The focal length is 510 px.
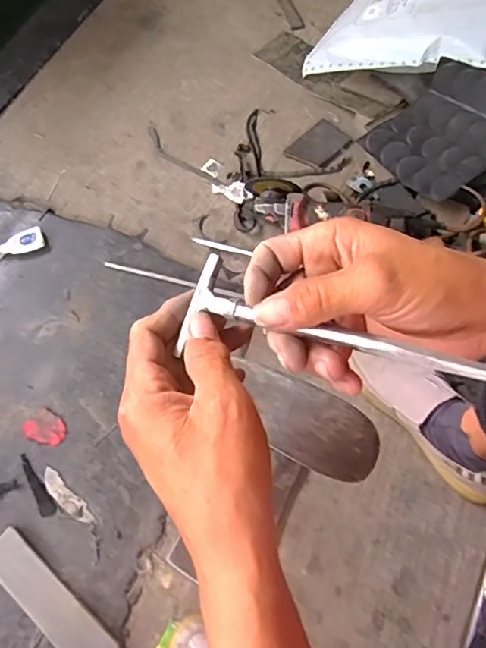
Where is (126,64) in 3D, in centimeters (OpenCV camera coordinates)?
(-24.1, -54.5, 97.1)

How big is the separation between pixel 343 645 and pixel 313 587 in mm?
58

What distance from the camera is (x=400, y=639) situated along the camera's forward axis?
2.239 feet

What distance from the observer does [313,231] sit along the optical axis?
0.989ft

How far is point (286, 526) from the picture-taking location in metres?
0.724

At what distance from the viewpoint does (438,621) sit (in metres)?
0.690

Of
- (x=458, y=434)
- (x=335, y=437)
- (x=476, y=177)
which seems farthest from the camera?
(x=476, y=177)

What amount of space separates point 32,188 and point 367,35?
2.255 ft

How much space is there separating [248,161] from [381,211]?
262 mm

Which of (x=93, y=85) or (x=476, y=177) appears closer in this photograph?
(x=476, y=177)

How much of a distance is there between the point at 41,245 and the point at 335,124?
1.940 ft

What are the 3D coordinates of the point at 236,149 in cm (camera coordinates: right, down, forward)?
(-1.3, -33.3, 92.0)

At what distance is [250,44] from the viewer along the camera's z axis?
39.70 inches

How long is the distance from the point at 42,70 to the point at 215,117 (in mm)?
368

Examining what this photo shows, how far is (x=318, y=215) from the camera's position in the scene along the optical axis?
0.809 meters

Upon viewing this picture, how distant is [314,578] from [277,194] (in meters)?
0.519

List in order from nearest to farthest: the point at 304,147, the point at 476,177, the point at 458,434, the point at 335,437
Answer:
the point at 335,437 → the point at 458,434 → the point at 476,177 → the point at 304,147

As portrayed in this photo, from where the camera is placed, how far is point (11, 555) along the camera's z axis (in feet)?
2.125

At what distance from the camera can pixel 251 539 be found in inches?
10.45

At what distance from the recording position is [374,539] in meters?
0.719

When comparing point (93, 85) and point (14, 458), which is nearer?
point (14, 458)

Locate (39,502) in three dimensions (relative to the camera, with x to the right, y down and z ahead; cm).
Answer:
(-25.9, 21.3, 68.4)

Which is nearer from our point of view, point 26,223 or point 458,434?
point 458,434
